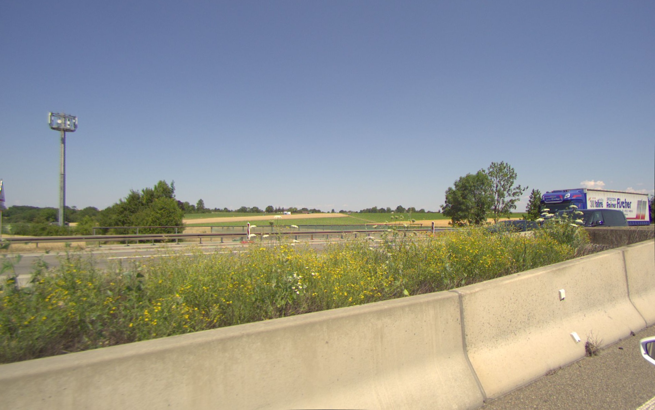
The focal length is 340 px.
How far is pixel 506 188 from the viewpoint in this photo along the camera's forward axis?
137 ft

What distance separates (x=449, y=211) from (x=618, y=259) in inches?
1505

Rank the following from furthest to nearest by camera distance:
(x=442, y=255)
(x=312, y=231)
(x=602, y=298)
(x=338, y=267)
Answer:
(x=312, y=231) > (x=602, y=298) > (x=442, y=255) > (x=338, y=267)

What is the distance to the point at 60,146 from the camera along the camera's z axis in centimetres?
6966

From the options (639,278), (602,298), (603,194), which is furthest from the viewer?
(603,194)

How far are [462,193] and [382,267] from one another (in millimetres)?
37455

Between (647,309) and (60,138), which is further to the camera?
(60,138)

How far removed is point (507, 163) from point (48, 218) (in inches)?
3349

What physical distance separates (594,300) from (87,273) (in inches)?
430

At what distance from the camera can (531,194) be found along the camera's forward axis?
4609 centimetres

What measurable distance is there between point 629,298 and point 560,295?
1904 millimetres

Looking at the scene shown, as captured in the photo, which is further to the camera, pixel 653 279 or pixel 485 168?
pixel 485 168

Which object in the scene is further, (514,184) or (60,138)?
(60,138)

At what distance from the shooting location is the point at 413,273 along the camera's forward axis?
3.57m

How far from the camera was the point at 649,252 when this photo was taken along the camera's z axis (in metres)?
5.36

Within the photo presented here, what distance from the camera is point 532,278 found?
11.4ft

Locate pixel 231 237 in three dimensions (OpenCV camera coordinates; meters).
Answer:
(-6.78, 1.99, 23.10)

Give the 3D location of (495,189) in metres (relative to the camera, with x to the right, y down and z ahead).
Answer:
(20.20, -2.14, 40.93)

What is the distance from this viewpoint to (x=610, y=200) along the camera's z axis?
103ft

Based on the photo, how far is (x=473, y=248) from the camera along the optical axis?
164 inches

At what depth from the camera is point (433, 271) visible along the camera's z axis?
3.70m

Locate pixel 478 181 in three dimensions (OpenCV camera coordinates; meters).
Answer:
(17.52, -2.91, 39.76)

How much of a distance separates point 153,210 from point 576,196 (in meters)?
38.6
